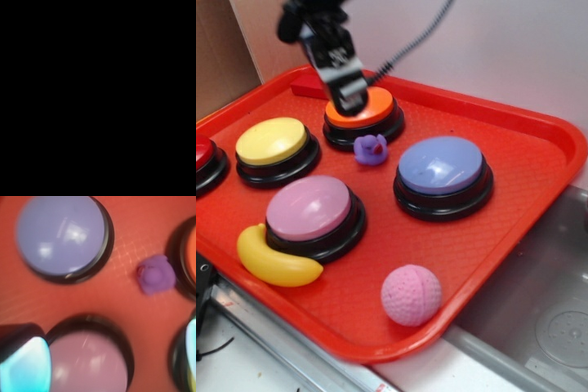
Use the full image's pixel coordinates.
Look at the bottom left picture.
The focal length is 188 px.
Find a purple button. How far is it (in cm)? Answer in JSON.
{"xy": [60, 234], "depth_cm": 14.2}
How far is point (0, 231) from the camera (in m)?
0.174
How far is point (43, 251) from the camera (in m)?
0.142
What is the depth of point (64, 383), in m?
0.135
